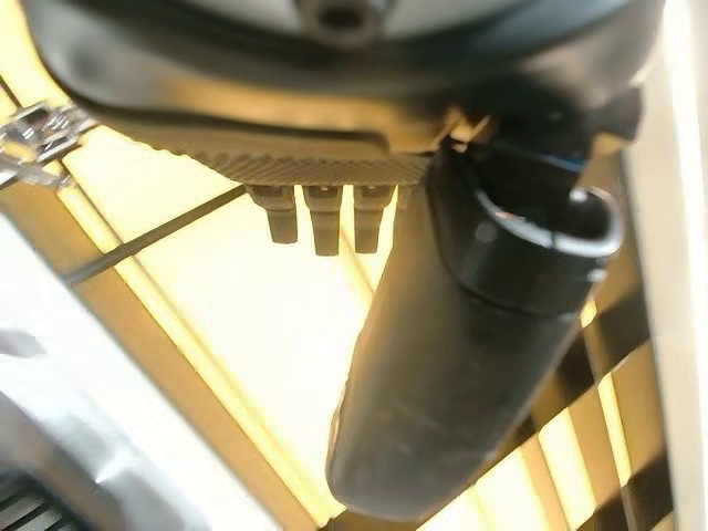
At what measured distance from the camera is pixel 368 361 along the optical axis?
69mm

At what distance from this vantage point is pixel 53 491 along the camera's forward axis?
0.836 ft

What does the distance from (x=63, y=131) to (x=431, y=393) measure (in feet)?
1.13

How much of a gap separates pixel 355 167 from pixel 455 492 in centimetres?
7.5

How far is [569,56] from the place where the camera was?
42 millimetres

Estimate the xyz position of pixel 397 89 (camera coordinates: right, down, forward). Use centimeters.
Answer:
(0.4, -2.6, 4.6)

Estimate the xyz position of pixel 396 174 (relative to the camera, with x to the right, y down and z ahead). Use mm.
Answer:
(7, -26, 80)

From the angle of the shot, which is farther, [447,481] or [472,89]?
[447,481]

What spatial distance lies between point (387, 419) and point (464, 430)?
1.5 centimetres

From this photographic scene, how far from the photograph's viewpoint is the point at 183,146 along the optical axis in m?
0.06

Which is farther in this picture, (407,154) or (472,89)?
(407,154)

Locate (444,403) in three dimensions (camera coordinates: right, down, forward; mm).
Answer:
(14, 23, 62)

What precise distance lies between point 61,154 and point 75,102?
0.994 feet

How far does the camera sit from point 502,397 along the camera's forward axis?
58 millimetres

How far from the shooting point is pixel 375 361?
0.222 ft

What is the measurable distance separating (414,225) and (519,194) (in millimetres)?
17

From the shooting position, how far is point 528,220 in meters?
0.05

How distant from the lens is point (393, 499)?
0.260ft

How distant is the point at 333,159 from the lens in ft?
0.22

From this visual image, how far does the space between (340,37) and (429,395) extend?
0.06m
